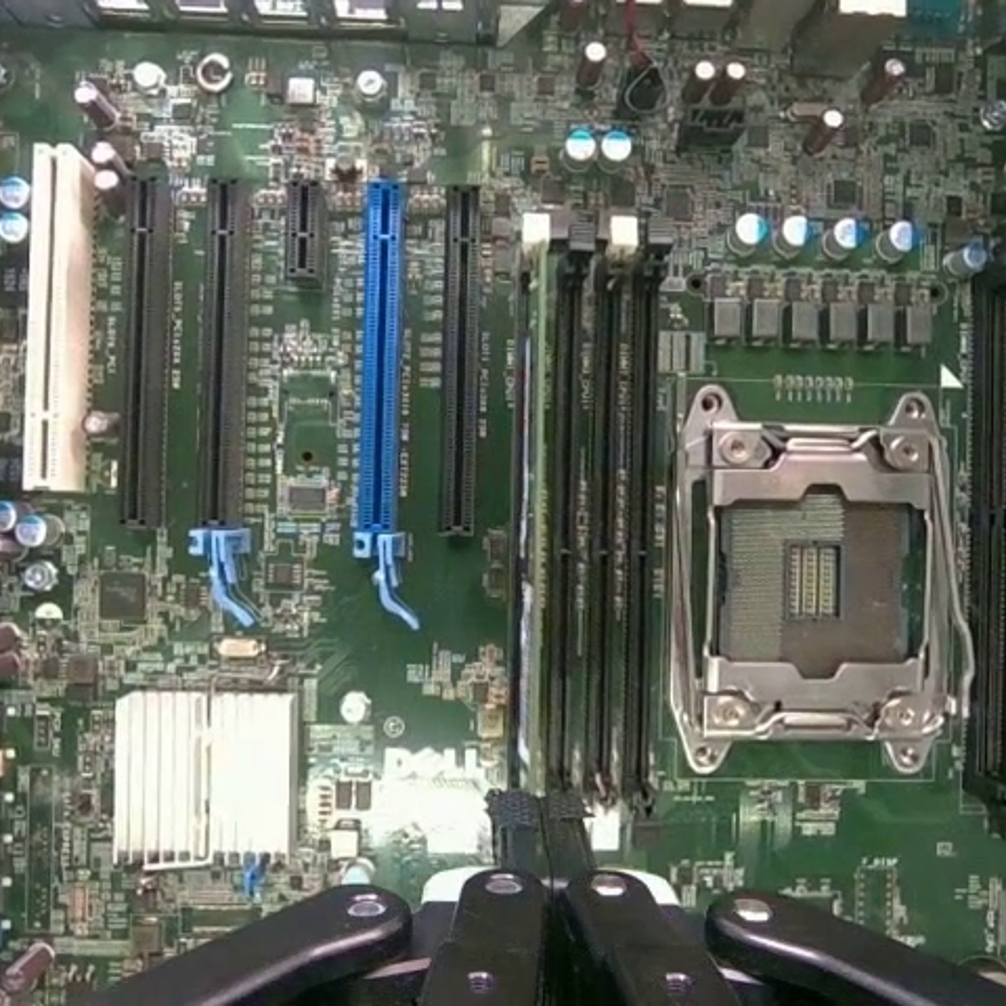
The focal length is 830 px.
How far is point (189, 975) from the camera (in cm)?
7.8
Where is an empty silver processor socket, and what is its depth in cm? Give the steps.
Location: (814, 566)
Endpoints: (820, 426), (820, 738)
Size in pixels = 738 − 426 = 312 px
Real size ≈ 8.2 cm
Distance from the camera = focal length × real size ÷ size in pixels = 830 × 8.2 ÷ 312 = 21.8 cm
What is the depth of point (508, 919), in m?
0.090
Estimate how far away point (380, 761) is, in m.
0.217
